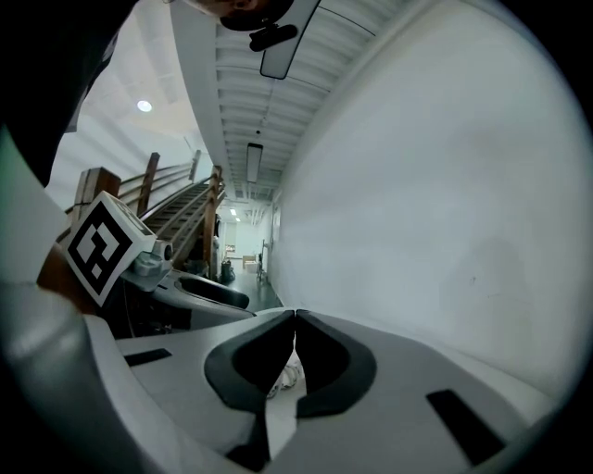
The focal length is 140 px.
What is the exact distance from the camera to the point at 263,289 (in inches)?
109.01

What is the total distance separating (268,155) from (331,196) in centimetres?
195.4

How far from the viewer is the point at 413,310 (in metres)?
0.416

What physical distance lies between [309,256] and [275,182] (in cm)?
246.9

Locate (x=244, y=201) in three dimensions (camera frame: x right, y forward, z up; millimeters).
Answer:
(-1473, 3496, 1001)

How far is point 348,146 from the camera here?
858mm

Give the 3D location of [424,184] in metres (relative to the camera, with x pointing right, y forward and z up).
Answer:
(0.491, 0.413, 0.212)

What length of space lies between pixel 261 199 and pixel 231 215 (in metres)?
0.928

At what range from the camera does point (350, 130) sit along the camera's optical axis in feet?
2.722

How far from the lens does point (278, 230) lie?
279.9 centimetres

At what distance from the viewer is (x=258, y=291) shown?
104.75 inches

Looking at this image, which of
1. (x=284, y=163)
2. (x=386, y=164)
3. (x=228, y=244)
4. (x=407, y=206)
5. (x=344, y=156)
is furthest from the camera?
(x=228, y=244)

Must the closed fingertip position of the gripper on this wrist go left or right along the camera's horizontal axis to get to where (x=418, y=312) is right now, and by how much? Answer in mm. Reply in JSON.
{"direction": "right", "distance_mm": 462}

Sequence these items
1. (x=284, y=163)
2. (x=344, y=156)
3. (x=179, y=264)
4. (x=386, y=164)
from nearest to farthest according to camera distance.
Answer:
(x=386, y=164)
(x=344, y=156)
(x=179, y=264)
(x=284, y=163)

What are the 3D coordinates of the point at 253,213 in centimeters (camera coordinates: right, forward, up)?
(-125.3, 365.3, 69.4)

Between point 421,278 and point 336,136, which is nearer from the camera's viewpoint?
point 421,278

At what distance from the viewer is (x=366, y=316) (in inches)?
24.97

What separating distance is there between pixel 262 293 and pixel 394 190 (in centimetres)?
267.1

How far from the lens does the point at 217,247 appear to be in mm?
2570

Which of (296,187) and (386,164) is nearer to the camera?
(386,164)

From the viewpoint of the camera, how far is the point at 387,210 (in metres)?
0.589

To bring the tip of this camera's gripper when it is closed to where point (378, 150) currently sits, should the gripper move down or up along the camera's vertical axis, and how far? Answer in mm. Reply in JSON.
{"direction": "up", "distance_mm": 537}

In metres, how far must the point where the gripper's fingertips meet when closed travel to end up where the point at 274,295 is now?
2.624

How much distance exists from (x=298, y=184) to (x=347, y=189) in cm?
109.1

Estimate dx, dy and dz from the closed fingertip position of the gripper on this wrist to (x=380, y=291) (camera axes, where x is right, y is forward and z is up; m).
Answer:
(0.393, 0.478, -0.197)

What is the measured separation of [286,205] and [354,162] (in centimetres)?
164.1

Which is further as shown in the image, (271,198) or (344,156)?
(271,198)
